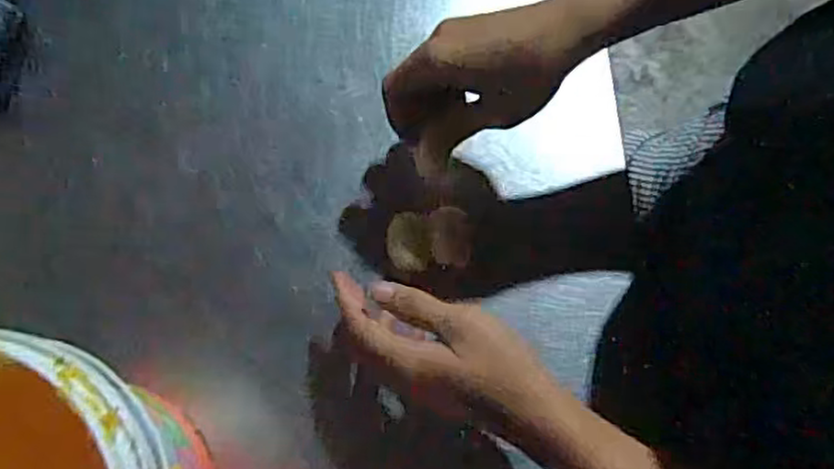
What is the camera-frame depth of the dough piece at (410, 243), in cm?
51.7
